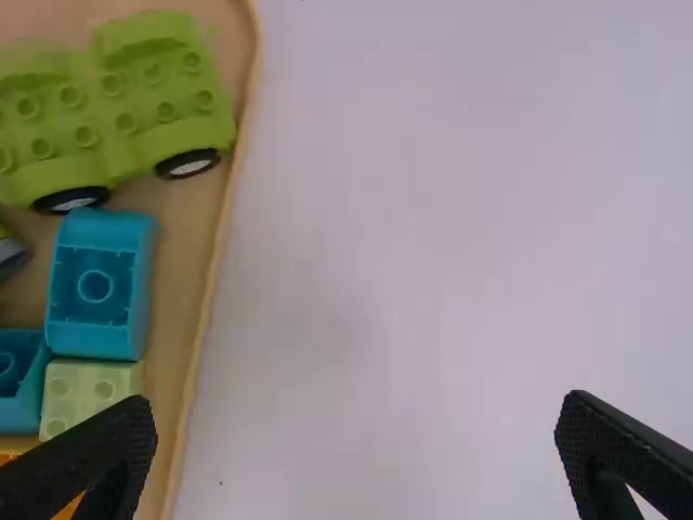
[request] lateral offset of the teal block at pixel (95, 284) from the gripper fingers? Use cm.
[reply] 10.2 centimetres to the left
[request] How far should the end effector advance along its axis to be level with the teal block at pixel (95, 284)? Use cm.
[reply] 7.4 centimetres
